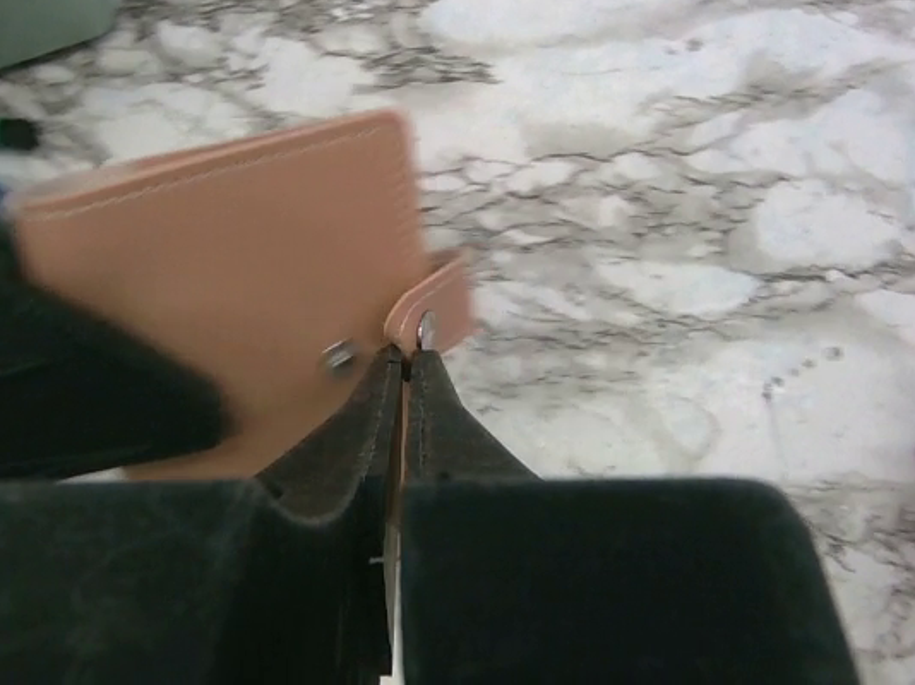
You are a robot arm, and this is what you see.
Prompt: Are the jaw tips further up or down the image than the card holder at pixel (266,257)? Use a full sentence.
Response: The jaw tips are further down in the image.

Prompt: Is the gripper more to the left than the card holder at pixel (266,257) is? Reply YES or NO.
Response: NO

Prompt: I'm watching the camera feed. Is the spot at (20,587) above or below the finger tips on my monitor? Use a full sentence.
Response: The spot at (20,587) appears below the finger tips in the image.

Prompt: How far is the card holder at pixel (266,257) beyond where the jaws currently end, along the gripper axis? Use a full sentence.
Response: The forward distance from the fingertips along the gripper's axis to the card holder at pixel (266,257) is 0.009 metres.

